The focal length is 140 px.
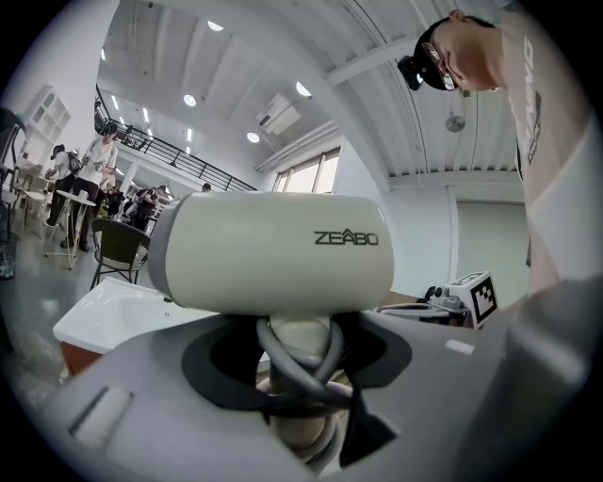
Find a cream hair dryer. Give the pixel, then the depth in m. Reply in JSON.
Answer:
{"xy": [274, 249], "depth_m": 0.061}

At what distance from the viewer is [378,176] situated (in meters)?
1.962

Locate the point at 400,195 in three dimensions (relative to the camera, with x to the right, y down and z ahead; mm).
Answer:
(1777, -743, 2084)

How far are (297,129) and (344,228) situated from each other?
609.0cm

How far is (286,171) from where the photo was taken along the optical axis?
19.076 ft

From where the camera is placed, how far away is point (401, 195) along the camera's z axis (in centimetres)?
207.4

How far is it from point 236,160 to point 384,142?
622.2cm

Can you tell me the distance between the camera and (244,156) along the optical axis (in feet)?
19.442

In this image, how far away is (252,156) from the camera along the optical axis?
6.160 metres

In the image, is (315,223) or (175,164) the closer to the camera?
(315,223)

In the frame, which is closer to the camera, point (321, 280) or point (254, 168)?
point (321, 280)

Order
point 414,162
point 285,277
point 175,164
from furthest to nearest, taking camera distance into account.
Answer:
point 175,164
point 414,162
point 285,277

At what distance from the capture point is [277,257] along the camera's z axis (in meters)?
0.060

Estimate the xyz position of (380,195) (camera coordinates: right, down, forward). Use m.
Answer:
(1.528, -0.800, 2.366)

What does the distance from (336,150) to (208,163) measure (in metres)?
5.130

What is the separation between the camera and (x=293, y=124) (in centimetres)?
438.5

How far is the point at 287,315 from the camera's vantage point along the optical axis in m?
0.074

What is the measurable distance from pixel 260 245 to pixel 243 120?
7137mm

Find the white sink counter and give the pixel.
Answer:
[99, 318]
